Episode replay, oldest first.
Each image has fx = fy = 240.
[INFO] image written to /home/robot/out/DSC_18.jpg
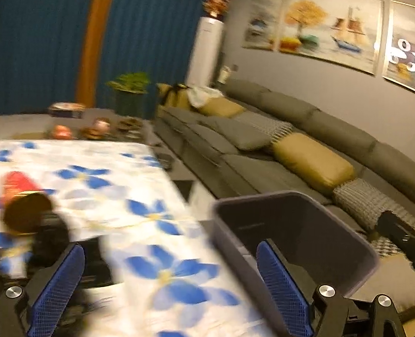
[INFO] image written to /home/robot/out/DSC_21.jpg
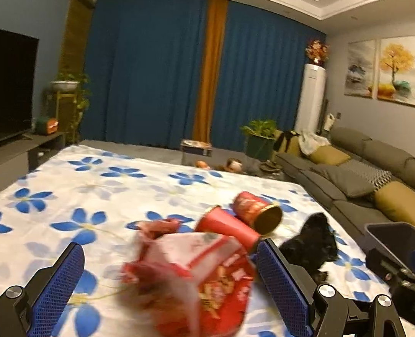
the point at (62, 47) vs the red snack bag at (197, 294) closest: the red snack bag at (197, 294)
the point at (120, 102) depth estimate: 3.135 m
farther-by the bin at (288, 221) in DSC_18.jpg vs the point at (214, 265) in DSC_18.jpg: 0.157 m
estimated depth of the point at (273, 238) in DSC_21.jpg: 0.409 m
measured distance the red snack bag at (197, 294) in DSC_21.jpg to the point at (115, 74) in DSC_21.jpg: 3.439 m
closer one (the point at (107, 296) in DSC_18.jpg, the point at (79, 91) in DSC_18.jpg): the point at (107, 296) in DSC_18.jpg
